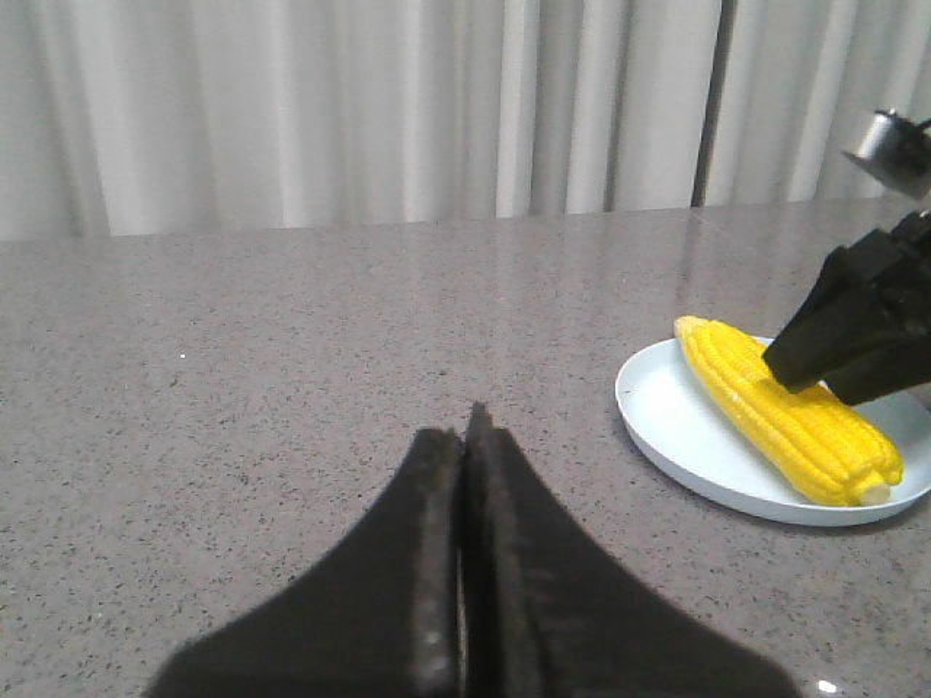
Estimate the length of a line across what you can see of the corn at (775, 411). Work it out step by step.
Physical size ≈ 16.3 cm
Edge pixels: (675, 333), (887, 498)
Apparent size = √((887 - 675)² + (498 - 333)²) = 269 px
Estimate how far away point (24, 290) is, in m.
0.63
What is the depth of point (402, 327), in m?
0.57
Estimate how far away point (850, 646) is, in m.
0.30
